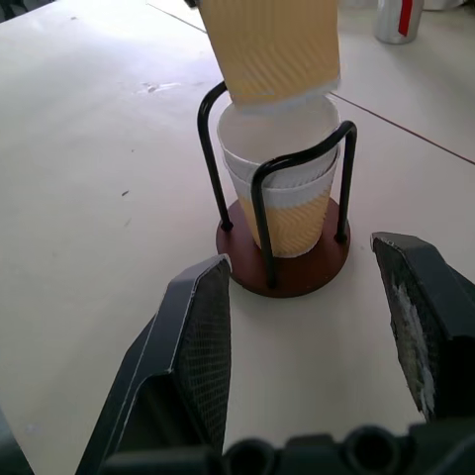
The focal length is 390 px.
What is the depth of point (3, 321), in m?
0.257
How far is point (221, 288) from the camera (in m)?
0.093
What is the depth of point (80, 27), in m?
0.514
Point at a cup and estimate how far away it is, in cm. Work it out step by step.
Location: (275, 47)
Edges: (216, 55), (338, 55)
Size in pixels = 338 − 216 = 122 px
True size ≈ 5.2 cm
Depth = focal length × true size / size in pixels = 390 × 5.2 / 122 = 16.6 cm
